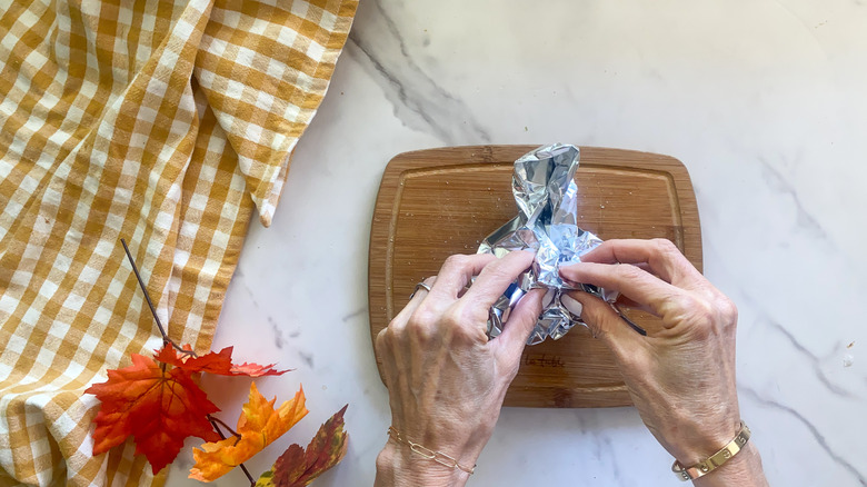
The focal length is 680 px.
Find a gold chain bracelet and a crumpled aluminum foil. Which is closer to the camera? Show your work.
Gold chain bracelet: pixel (428, 451), depth: about 48.0 cm
Crumpled aluminum foil: pixel (545, 237), depth: about 54.6 cm
Comparison: 48.0 < 54.6
Answer: gold chain bracelet
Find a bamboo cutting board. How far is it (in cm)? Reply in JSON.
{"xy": [482, 204], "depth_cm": 58.5}
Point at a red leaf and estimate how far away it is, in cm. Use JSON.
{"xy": [150, 410], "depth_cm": 56.9}
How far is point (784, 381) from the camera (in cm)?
60.6
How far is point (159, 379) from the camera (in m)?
0.568
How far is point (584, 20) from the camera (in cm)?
60.8
